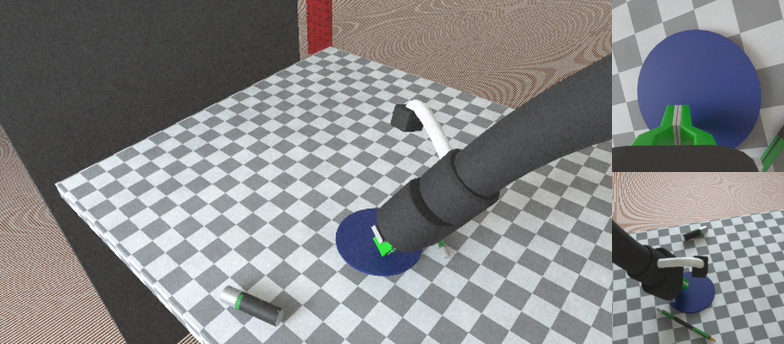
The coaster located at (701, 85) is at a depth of 5.1 inches.
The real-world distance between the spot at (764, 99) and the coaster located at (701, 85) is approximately 1.8 inches.
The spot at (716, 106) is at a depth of 5.0 inches.
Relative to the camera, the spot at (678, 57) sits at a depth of 5.2 inches.
